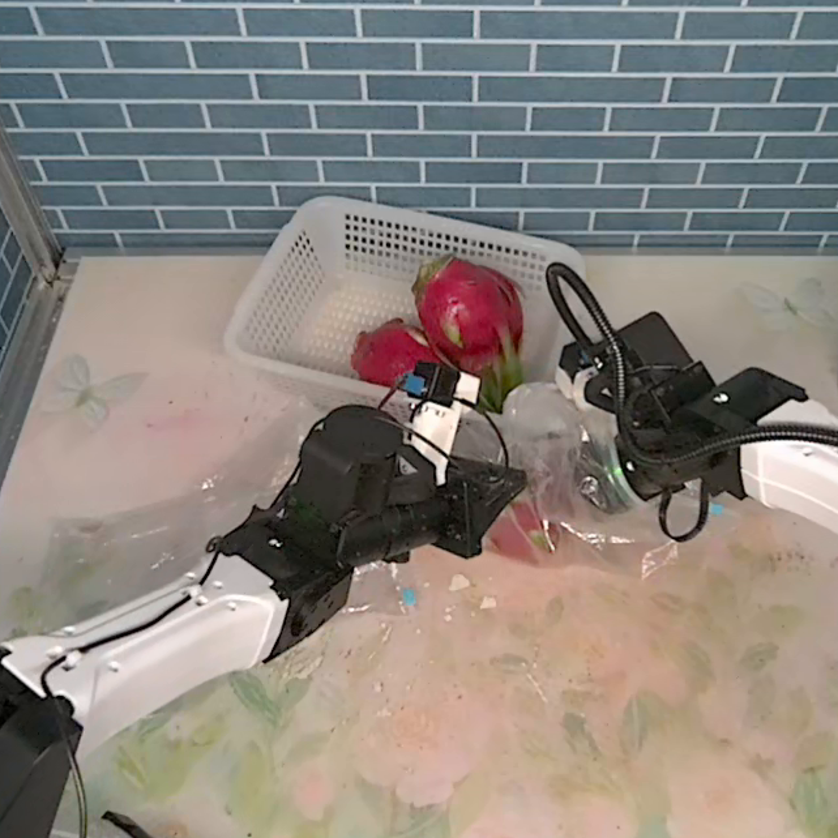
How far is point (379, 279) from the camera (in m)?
1.181
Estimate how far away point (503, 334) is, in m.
0.997
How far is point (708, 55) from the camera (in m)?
1.046
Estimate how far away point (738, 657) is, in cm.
90.3
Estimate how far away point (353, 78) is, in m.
1.067
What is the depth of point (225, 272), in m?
1.232
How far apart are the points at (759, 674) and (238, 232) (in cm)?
80.9
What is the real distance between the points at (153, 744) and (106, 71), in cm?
70.0
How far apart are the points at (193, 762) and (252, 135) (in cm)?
67.5
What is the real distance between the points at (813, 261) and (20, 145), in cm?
100.5
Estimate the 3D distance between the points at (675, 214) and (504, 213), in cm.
21.9
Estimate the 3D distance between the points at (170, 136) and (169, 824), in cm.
72.7
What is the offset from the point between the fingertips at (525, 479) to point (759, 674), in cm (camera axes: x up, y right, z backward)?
-19.1, 22.2, -7.0
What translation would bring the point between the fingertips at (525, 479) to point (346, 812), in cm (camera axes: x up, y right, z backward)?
-28.2, -15.2, 0.7
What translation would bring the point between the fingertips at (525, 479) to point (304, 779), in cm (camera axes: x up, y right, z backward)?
-26.0, -19.0, -0.7
